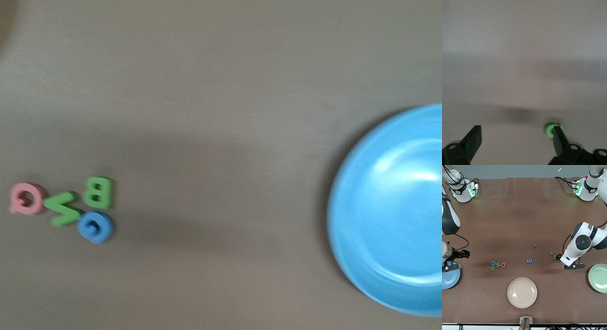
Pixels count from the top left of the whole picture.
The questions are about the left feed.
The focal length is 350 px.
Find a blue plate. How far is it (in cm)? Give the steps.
Location: (432, 211)
Endpoints: (422, 107), (422, 315)
Span in pixels = 315 - 107 = 208 px
Physical span: about 19.7 cm
Depth = focal length * physical span / span in pixels = 350 * 19.7 / 208 = 33.1 cm
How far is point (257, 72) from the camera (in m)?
0.323
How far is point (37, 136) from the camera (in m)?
0.345
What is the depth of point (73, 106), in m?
0.338
